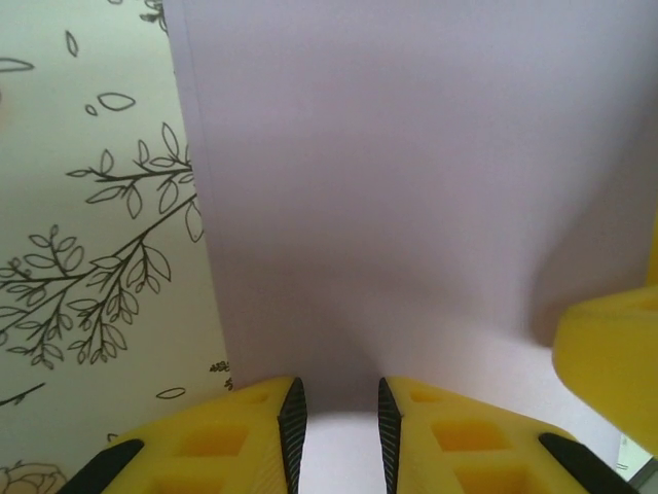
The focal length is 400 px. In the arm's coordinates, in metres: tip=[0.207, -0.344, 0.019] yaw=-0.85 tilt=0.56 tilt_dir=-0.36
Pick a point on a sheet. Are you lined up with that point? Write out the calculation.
Sheet: pixel (411, 185)
Spot straight below the gripper: (334, 388)
Offset right in the image ≈ 0.018 m
Offset up in the image ≈ 0.048 m
Image right, in the arm's axes = (cos(yaw), sin(yaw)) = (cos(-0.85), sin(-0.85)) = (0.660, -0.751)
Image up, in the arm's axes = (-sin(yaw), cos(yaw)) = (0.751, 0.660)
Move = offset right × image right + offset up × image up = 0.018 × (0.660, -0.751) + 0.048 × (0.751, 0.660) = (0.048, 0.018) m
Goal = tip + move = (0.207, -0.344) + (0.048, 0.018) = (0.255, -0.326) m
Length of the move = √(0.048² + 0.018²) = 0.051 m
Lined up (within 0.02 m)? 0.051 ≥ 0.02, so no
